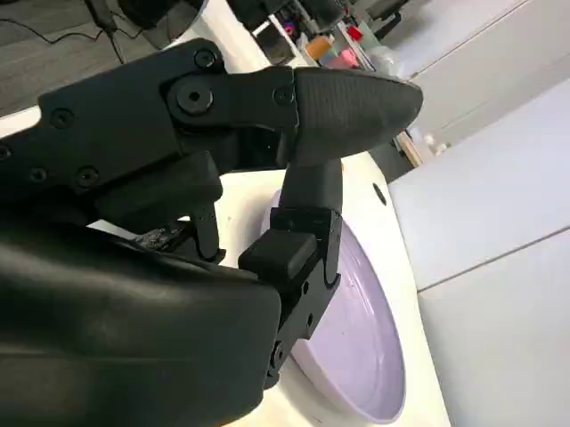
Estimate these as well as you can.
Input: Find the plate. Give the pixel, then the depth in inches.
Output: (356, 328), 12 in
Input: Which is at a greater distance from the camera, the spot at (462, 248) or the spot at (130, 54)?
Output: The spot at (130, 54).
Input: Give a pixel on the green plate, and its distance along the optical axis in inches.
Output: This photo doesn't show any green plate.
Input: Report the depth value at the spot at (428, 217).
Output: 27 in.
